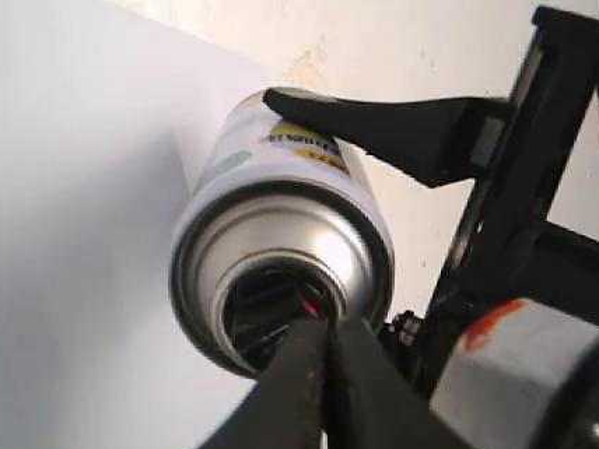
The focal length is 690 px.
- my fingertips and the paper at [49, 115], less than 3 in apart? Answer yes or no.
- no
